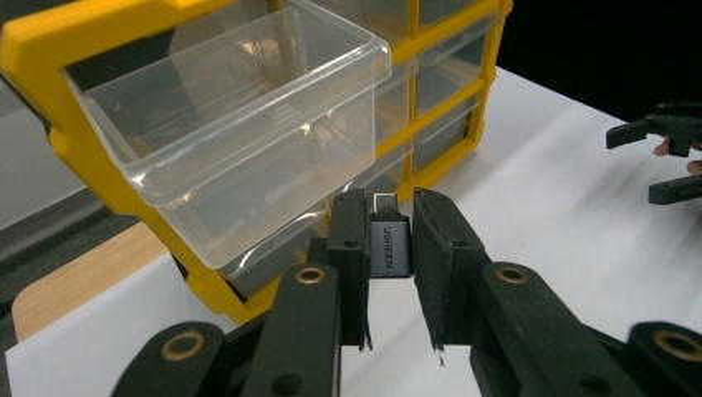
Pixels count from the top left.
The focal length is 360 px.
### Of pixel (x=171, y=20) and the small grey USB adapter at (x=389, y=245), which sits deeper in the scene?
pixel (x=171, y=20)

### Where along the depth axis is pixel (x=661, y=146), counting from the camera (cm)? Round it. Number only.
40

### how far away is pixel (x=533, y=162) from the camera in this shot
In cm, please. Round it. Number only.
49

### Is pixel (x=30, y=90) nearer than 7 centimeters to the camera or not? Yes or no?
no

